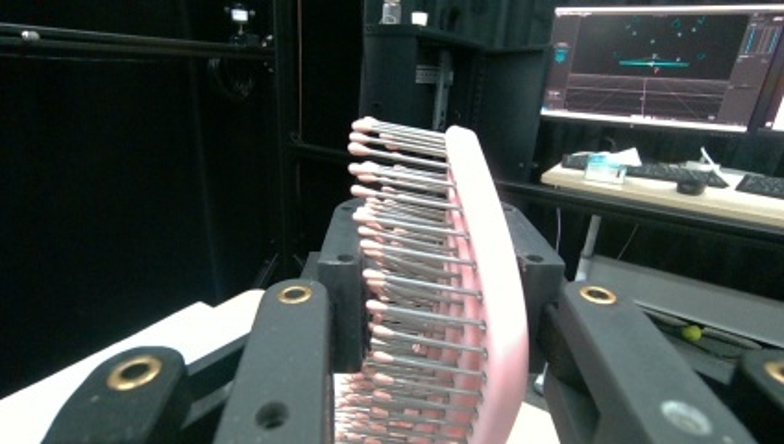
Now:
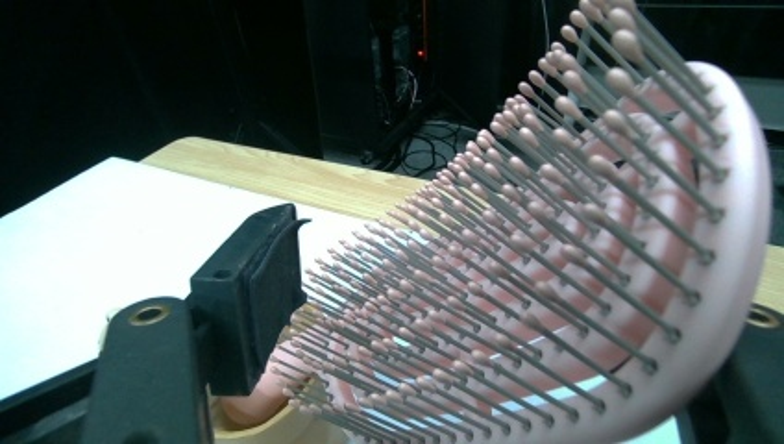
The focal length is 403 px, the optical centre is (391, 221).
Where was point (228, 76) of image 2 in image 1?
[277, 213]
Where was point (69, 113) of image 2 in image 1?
[140, 229]
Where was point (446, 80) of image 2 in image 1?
hidden
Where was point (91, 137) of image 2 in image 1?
[149, 250]
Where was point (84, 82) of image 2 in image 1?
[161, 205]
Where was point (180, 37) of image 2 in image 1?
[247, 178]
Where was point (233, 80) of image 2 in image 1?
[281, 217]
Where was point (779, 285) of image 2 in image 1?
out of view
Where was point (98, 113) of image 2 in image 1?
[162, 231]
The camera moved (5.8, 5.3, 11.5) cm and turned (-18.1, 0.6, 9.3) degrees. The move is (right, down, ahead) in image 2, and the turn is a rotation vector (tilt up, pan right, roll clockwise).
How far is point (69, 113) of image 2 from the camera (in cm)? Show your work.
Match in image 1: (140, 229)
Lens distortion: small
With the camera's turn undone = (140, 229) rotated by (18.1, -0.6, -9.3) degrees = (121, 142)
Shift in x = 121 - 69 = 52 px
Pixels from centre = 121 - 391 = -270 px
Depth = (focal length * move right - pixels from centre * move ahead) / shift = (403 * 5.8 - (-270) * 11.5) / 52 = (2337.4 - (-3105)) / 52 = 5442.4 / 52 = 104.7 cm
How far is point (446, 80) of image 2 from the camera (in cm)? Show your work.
Match in image 1: hidden, so can't triangulate
Depth ~ 180.0 cm
